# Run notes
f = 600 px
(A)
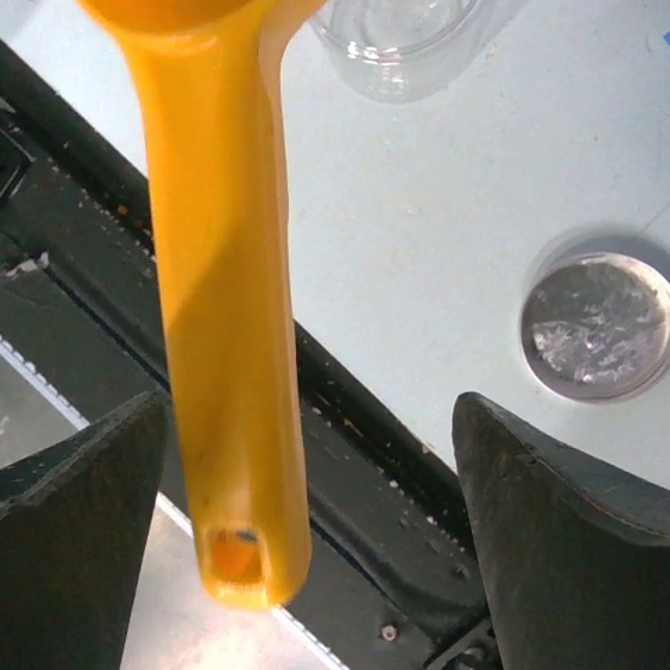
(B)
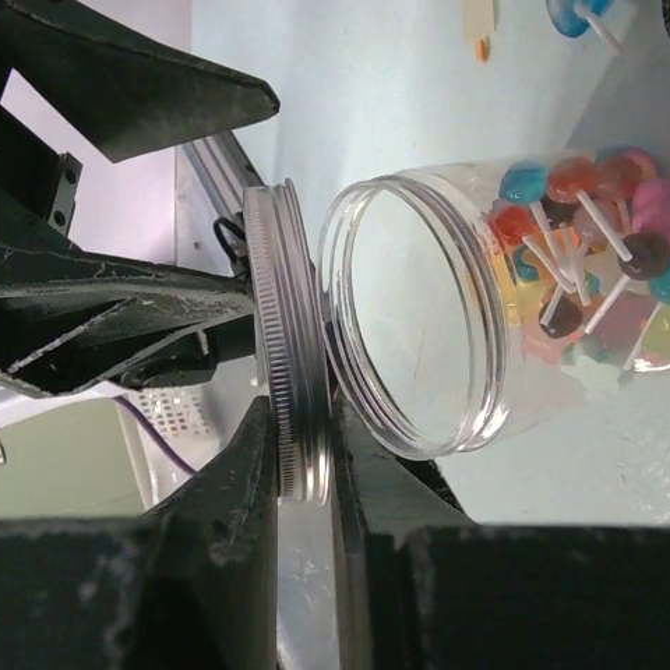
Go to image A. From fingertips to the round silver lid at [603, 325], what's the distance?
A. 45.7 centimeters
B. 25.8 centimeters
B.
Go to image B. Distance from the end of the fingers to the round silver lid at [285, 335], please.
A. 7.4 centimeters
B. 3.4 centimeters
B.
